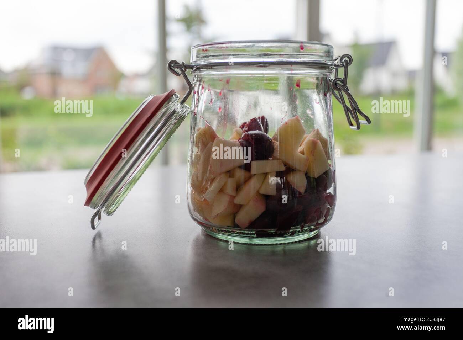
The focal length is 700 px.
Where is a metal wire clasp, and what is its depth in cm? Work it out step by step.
Location: (344, 88)
Edge pixels: (337, 57), (357, 129)
Size in the image = √((357 - 337)² + (129 - 57)²) = 75 px
True size ≈ 5.3 cm
Distance = focal length × true size / size in the image = 700 × 5.3 / 75 = 49.5 cm
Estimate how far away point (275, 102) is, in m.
0.481
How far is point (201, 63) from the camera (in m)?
0.486
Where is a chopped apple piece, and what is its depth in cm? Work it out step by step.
Location: (202, 170)
Edge pixels: (197, 191), (209, 143)
Size in the image = √((209 - 197)² + (191 - 143)²) = 49 px
True size ≈ 3.4 cm
Distance = focal length × true size / size in the image = 700 × 3.4 / 49 = 48.6 cm
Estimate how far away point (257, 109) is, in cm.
48.2
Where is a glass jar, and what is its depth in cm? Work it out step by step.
Location: (242, 140)
Edge pixels: (87, 191), (356, 103)
Size in the image = √((356 - 87)² + (191 - 103)²) = 283 px
True size ≈ 19.3 cm
Distance = focal length × true size / size in the image = 700 × 19.3 / 283 = 47.7 cm
